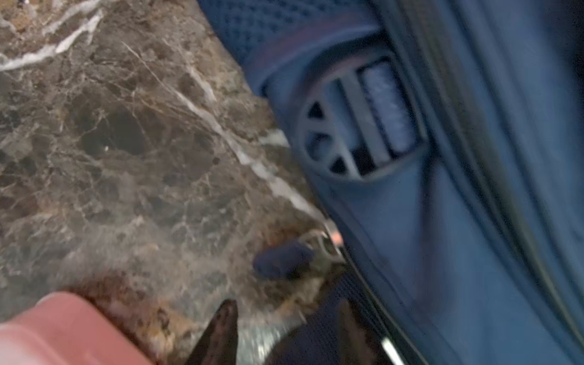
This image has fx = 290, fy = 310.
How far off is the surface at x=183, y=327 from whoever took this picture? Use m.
0.128 m

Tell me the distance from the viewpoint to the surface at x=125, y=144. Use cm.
12.3 cm

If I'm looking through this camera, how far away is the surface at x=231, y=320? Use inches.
3.4 in

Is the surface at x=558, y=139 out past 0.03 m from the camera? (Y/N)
Y

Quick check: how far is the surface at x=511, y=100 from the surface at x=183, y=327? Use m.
0.138 m

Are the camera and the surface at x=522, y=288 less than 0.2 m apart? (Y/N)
Y

